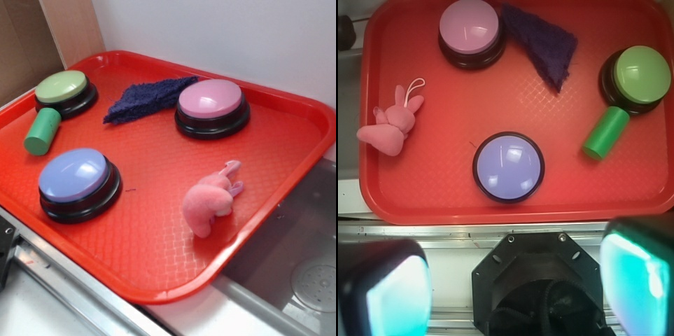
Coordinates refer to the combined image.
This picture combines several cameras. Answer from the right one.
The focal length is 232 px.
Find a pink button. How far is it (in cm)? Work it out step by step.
Pixel: (470, 31)
Edges: (439, 27), (498, 27)
Size in pixels = 498 - 439 = 59 px
Real size ≈ 8.0 cm
Distance from the camera = focal length × real size / size in pixels = 232 × 8.0 / 59 = 31.5 cm
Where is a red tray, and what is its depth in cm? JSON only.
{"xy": [445, 203], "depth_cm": 31.9}
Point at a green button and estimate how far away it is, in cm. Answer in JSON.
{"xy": [640, 75], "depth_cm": 28.5}
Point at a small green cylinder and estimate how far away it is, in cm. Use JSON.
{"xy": [607, 132], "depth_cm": 29.5}
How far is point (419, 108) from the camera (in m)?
0.327
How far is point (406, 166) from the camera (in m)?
0.321
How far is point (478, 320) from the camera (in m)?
0.284
